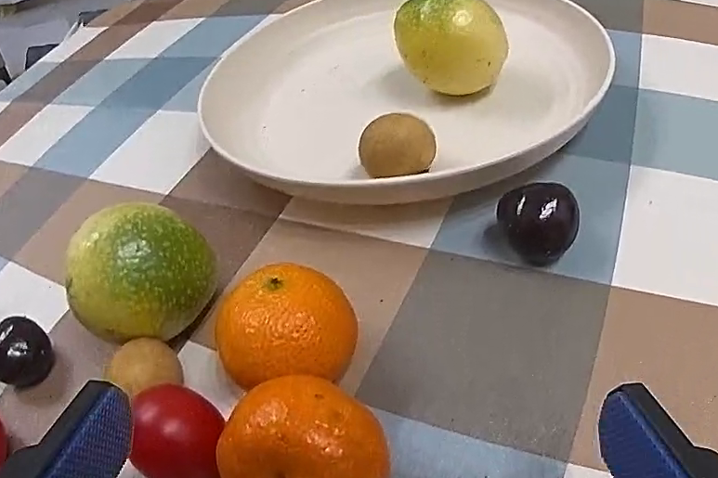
**What's the camera depth reading for the cream plate located at 284,109?**
11.1 inches

**What's the camera depth reading for the small brown fruit located at 398,144?**
8.1 inches

**What's the camera depth reading for the yellow-green round fruit located at 449,42?**
9.4 inches

**What's the camera depth reading for the large green fruit located at 137,272?**
6.4 inches

**What's the camera depth reading for the dark plum located at 537,223?**
6.9 inches

**To pick up the dark plum located at 537,223, how wide is it across?**
1.0 inches

